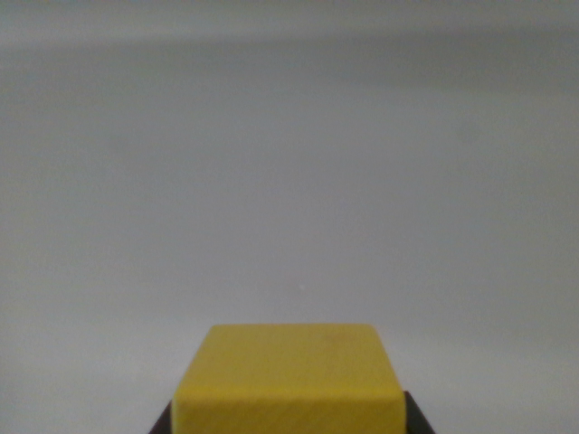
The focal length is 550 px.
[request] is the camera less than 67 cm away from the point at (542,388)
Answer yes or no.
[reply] Yes
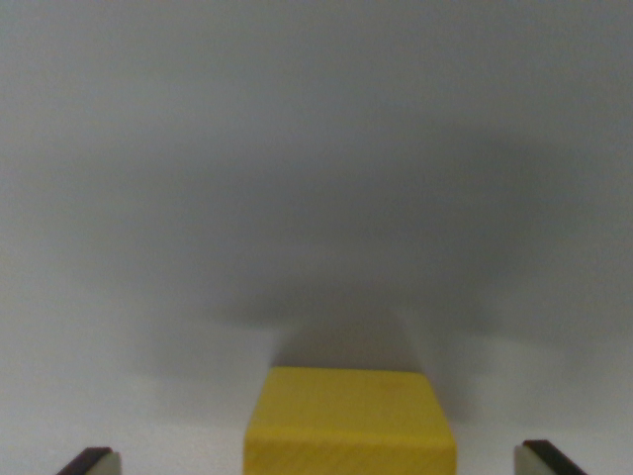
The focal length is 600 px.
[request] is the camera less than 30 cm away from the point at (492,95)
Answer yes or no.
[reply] Yes
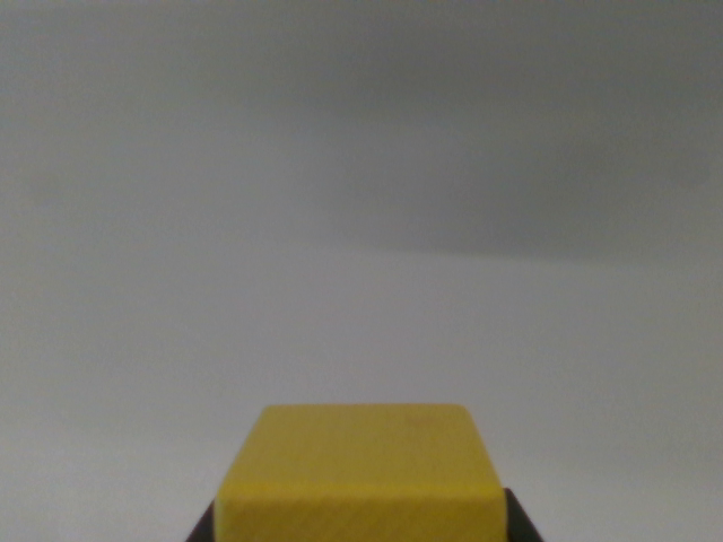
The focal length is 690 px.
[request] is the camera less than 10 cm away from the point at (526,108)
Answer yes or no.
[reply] No
